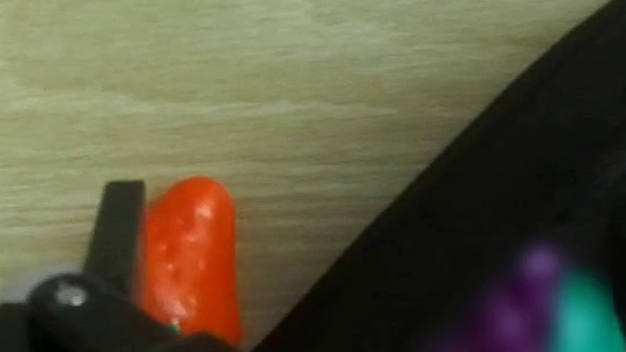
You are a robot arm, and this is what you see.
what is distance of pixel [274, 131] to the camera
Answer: 225 millimeters.
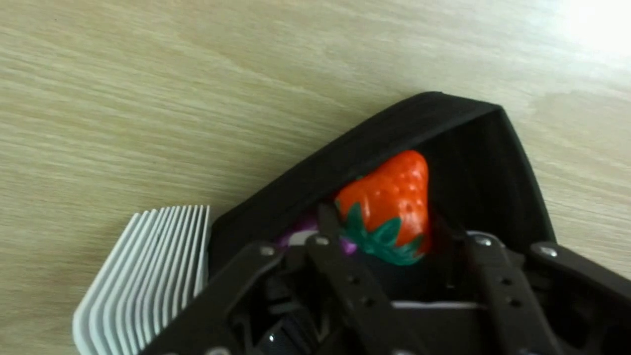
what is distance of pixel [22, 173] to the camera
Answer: 193 millimeters.
